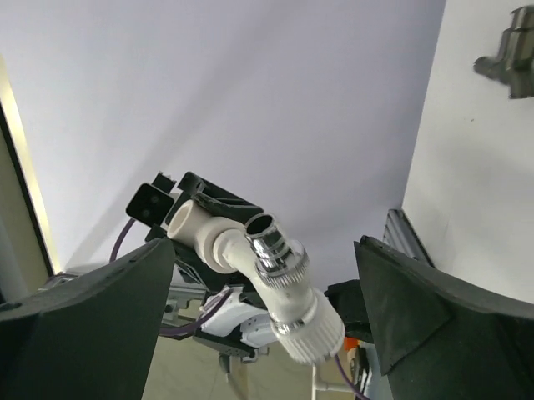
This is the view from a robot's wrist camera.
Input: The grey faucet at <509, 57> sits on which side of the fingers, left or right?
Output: right
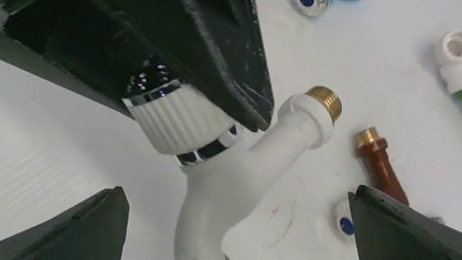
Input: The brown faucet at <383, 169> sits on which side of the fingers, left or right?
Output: right
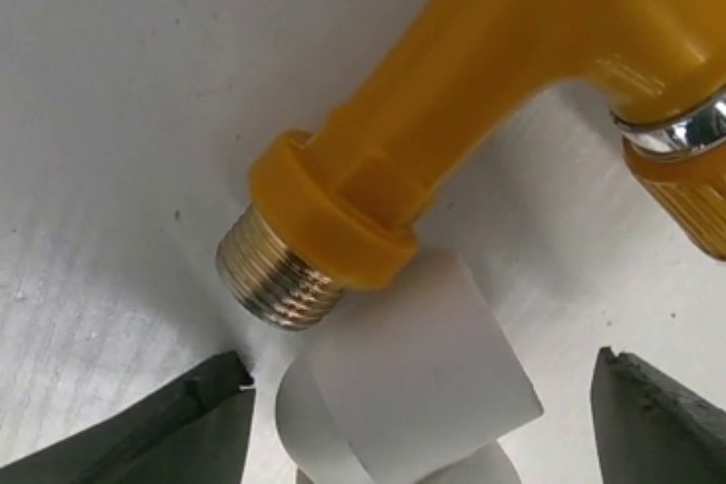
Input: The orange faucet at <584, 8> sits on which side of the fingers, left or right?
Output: right
